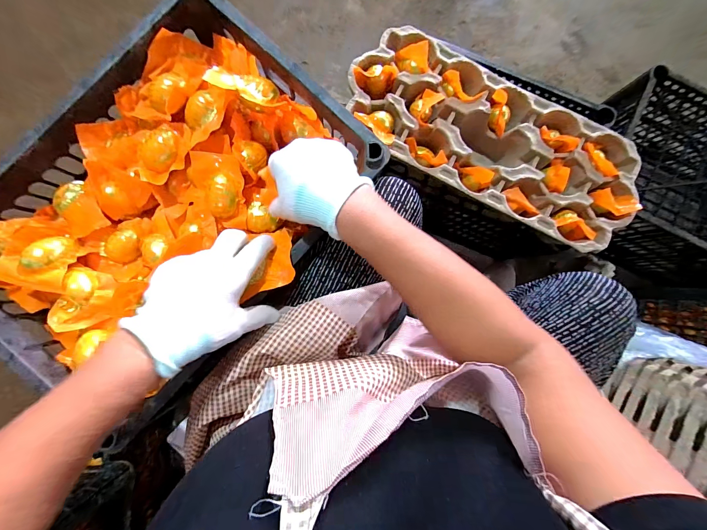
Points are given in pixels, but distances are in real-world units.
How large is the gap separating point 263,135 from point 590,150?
0.530 meters

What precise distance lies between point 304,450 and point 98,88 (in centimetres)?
43.7

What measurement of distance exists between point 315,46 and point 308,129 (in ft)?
2.053

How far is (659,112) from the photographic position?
679 millimetres

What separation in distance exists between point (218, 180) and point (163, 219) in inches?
4.16

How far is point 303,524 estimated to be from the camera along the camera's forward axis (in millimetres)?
157

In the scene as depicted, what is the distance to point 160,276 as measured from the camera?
0.946 ft

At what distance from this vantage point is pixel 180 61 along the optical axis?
1.256ft

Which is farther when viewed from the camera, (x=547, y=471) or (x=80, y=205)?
(x=80, y=205)

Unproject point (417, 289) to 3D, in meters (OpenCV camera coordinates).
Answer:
(0.057, 0.022, 0.275)

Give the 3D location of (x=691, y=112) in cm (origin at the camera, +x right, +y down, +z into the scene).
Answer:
(71.8, -32.3, 65.6)

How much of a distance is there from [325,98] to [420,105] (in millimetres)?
239

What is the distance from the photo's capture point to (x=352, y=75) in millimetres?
508

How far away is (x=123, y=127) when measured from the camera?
397 millimetres

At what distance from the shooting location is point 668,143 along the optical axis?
2.365 ft

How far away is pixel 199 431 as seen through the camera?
0.334 m

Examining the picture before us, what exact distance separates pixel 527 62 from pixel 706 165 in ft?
1.573

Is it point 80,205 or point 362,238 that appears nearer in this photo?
point 362,238

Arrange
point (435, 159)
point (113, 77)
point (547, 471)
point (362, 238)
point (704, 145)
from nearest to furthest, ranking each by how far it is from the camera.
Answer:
point (547, 471) → point (362, 238) → point (113, 77) → point (435, 159) → point (704, 145)

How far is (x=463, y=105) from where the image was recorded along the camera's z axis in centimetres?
52.1

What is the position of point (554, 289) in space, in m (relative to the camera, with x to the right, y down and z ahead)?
(0.260, 0.032, 0.400)

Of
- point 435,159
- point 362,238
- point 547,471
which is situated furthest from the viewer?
point 435,159
